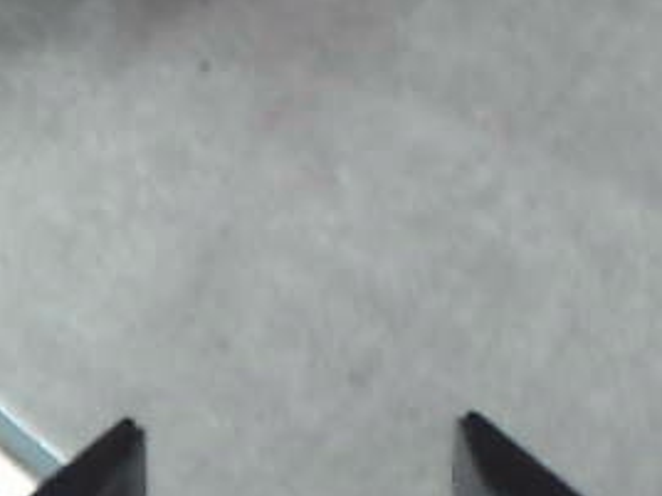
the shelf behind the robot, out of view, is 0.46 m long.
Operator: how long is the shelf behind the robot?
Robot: 0.46 m
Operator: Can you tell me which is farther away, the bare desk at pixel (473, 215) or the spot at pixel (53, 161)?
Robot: The spot at pixel (53, 161).
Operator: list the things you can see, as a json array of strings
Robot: ["mottled grey surface", "left dark gripper finger", "right dark gripper finger", "pale bluish strip", "dark shadowy area"]
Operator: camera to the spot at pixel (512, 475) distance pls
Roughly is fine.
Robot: Approximately 0.11 metres.
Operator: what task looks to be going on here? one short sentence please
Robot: no clear task can be made out, since the gripper isn't holding or visibly reaching for anything.
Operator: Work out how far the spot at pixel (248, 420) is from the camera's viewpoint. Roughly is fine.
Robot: Approximately 0.37 metres.
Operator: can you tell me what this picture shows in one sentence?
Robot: a blurry view of a mostly empty, mottled grey surface, with two dark gripper fingertips at the bottom and a pale bluish strip in the lower left corner.
